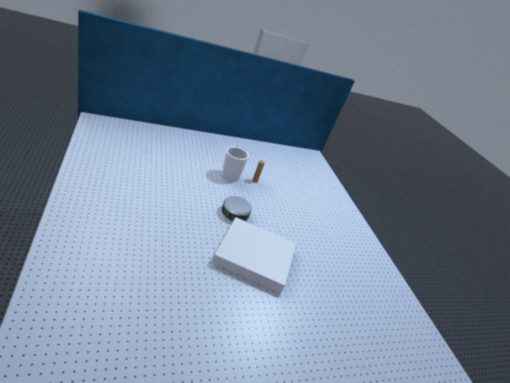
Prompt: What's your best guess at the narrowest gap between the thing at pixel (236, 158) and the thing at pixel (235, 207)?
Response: ~10.9 centimeters.

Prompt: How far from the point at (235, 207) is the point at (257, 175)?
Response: ~21.2 centimeters.

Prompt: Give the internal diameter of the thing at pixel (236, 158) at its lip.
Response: ~6.6 centimeters.

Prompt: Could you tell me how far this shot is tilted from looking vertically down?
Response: ~56 deg.

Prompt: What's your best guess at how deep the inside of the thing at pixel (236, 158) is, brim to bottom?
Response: ~9.4 centimeters.

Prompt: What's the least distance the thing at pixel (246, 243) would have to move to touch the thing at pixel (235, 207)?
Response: ~1.0 centimeters.

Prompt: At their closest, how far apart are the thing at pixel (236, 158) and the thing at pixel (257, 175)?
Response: ~4.1 centimeters.

